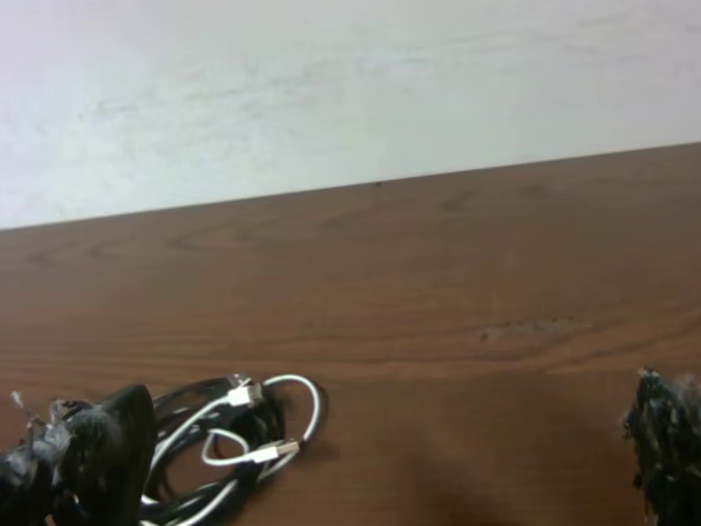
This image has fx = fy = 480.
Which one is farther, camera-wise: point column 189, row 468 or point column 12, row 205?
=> point column 12, row 205
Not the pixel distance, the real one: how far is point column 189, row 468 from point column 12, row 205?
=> 61.7cm
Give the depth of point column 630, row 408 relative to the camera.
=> 26.1cm
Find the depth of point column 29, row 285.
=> 55.7cm
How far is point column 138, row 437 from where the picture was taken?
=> 8.9cm
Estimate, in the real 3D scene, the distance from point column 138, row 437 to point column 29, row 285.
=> 56.7cm
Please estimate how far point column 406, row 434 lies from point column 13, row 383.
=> 33.5cm
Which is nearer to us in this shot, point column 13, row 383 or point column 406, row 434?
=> point column 406, row 434
